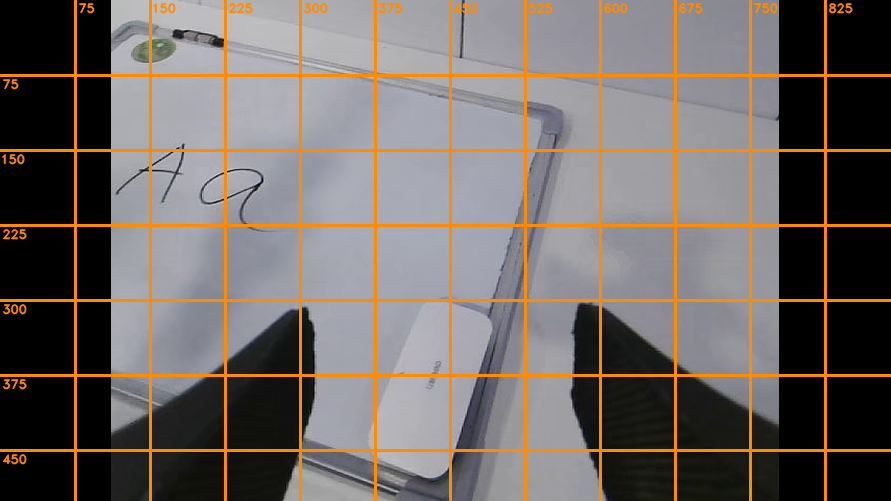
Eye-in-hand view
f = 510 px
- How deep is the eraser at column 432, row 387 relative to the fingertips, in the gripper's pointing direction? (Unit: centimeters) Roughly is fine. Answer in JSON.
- {"value_cm": 20}
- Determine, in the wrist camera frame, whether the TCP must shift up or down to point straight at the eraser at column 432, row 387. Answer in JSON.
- {"value": "down"}
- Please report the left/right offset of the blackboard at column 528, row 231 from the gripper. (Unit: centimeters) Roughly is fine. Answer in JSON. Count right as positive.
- {"right_cm": 9}
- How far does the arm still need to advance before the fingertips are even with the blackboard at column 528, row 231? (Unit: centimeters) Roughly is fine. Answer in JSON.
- {"value_cm": 36}
